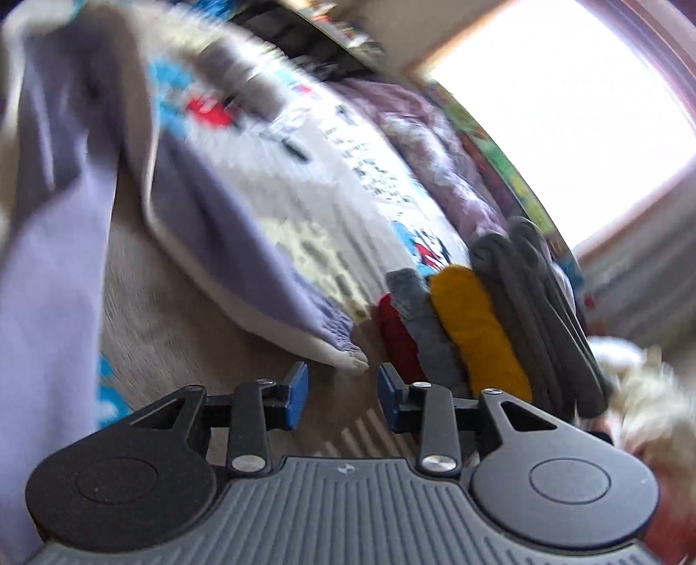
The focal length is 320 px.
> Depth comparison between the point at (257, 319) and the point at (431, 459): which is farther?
The point at (257, 319).
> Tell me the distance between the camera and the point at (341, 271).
38.9 centimetres.
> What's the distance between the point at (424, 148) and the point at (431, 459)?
144.1 centimetres.
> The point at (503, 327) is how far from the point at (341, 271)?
19.8 centimetres.
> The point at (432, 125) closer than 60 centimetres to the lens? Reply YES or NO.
NO.
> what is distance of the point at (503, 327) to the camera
30.2 centimetres.
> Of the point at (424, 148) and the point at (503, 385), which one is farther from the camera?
The point at (424, 148).
